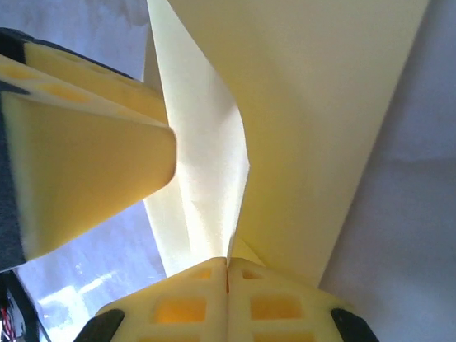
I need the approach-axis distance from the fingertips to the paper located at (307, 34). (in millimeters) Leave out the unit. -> 18
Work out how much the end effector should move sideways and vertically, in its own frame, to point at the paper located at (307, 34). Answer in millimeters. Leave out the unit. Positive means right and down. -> (21, -64)
